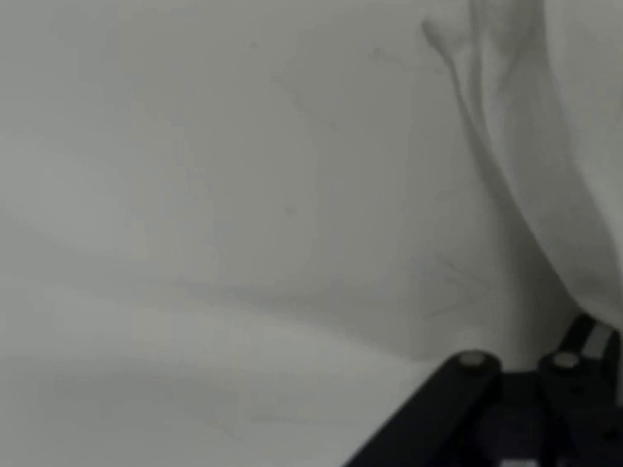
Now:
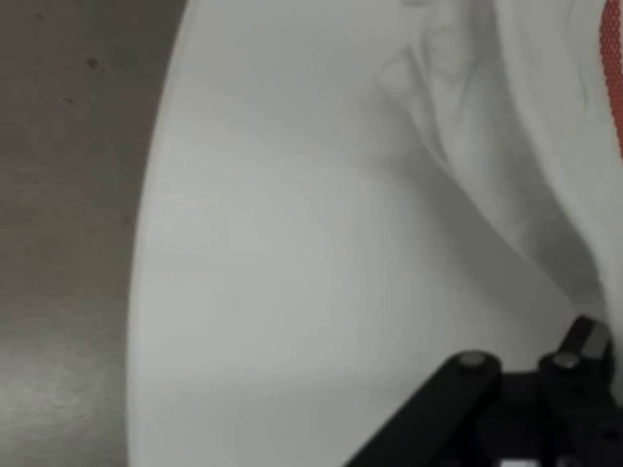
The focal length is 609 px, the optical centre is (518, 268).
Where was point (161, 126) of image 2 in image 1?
out of view
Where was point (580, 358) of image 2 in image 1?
on the gripper
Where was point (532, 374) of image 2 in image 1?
on the gripper
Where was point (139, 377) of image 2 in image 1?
out of view
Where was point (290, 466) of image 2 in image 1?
out of view
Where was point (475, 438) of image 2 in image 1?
on the gripper
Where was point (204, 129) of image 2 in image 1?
out of view
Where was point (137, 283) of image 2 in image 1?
out of view
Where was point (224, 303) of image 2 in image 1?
out of view
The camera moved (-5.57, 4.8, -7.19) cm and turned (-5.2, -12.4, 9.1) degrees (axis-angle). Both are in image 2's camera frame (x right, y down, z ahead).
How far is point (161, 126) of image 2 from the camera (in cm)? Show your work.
Same point in image 1: out of view, so can't triangulate
Depth by eye: about 18.5 cm
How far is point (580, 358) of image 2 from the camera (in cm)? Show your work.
Same point in image 1: it moves with the camera, so can't triangulate
Depth by eye: about 13.1 cm
